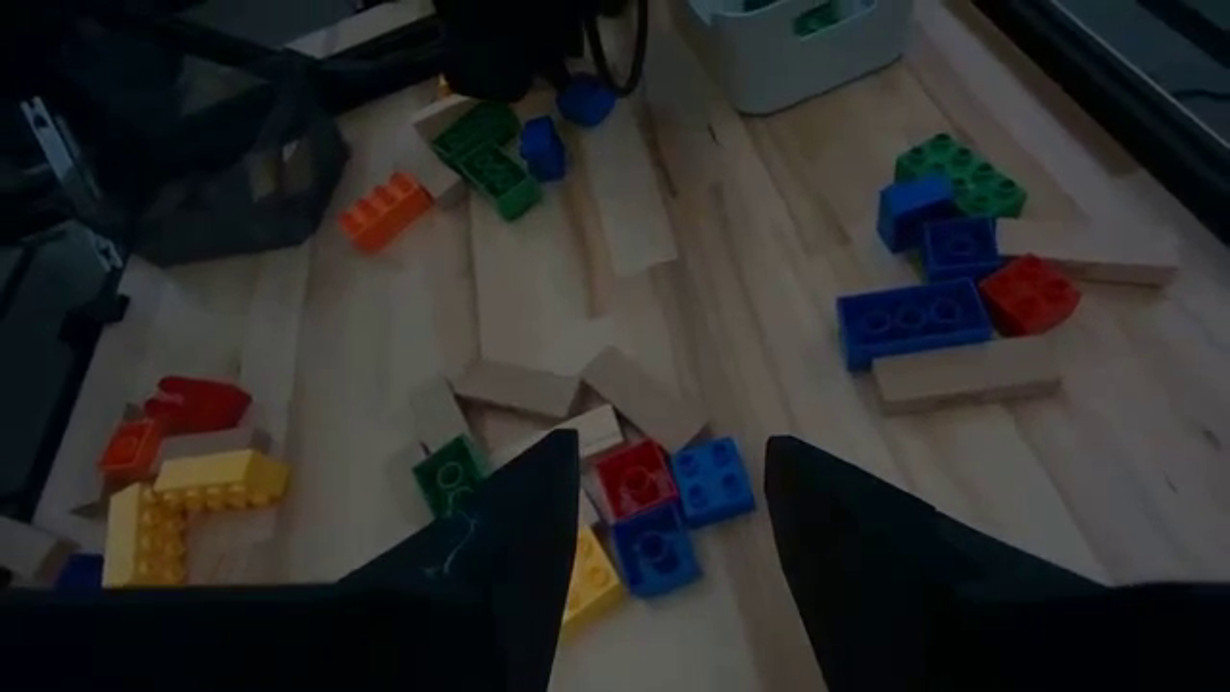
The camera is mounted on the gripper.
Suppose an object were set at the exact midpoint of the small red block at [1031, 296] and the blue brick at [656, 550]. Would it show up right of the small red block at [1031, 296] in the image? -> no
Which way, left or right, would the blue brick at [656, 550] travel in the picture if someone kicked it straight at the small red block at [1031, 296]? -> right
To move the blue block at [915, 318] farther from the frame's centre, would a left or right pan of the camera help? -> left
